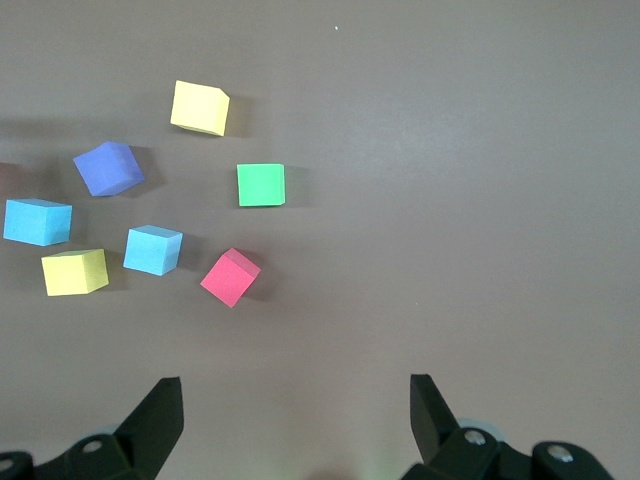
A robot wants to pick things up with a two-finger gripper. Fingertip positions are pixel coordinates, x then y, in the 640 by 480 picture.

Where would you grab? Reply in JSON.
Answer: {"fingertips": [[110, 139], [119, 197]]}

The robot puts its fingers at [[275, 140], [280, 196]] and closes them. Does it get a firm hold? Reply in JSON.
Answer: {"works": false, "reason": "finger_hits_object"}

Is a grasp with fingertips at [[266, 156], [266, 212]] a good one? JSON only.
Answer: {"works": true}

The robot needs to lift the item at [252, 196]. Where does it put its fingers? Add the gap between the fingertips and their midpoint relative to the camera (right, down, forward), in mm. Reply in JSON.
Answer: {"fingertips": [[236, 184], [290, 184]], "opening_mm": 82, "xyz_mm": [-90, -87, 590]}

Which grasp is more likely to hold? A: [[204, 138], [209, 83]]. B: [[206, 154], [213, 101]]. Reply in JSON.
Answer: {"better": "A", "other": "finger_hits_object"}

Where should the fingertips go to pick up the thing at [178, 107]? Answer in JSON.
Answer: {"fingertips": [[200, 136], [203, 82]]}

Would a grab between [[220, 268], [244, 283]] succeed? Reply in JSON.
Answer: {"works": false, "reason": "too_narrow"}

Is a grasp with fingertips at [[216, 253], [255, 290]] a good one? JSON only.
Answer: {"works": true}

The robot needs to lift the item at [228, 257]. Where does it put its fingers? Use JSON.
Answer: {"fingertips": [[212, 260], [253, 291]]}

